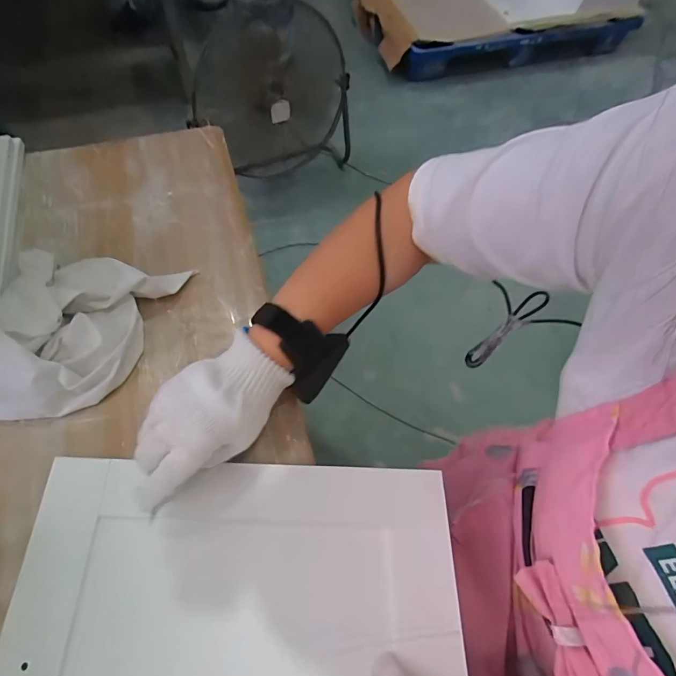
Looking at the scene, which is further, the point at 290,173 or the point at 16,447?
the point at 290,173

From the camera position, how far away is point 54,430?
1.153 ft

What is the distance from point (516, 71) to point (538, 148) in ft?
6.700

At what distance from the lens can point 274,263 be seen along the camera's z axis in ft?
4.616

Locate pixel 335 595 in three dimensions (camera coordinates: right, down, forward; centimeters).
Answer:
(-0.3, 20.1, 30.8)

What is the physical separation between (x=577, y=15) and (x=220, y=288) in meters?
2.327

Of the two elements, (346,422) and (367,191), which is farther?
(367,191)

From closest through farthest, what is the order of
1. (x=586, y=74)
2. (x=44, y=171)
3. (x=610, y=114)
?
(x=610, y=114)
(x=44, y=171)
(x=586, y=74)

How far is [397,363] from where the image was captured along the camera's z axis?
1.230 meters

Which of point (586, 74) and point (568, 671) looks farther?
point (586, 74)

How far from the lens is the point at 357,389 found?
1.225m

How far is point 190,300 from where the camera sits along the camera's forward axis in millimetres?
438

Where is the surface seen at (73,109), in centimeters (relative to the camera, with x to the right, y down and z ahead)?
(-117.7, -100.3, 176.0)

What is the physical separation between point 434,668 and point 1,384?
0.413 meters

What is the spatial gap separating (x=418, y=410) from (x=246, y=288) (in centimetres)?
88.1

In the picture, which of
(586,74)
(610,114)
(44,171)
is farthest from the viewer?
(586,74)

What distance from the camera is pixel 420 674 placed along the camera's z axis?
0.284m

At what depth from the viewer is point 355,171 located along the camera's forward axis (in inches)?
66.80

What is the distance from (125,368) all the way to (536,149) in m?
0.380

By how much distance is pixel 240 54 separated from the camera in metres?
1.386

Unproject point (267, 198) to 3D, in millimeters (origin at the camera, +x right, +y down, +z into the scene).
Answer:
(-277, -523, 1561)

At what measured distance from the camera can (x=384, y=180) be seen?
1712 mm

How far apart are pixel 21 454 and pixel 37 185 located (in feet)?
1.182
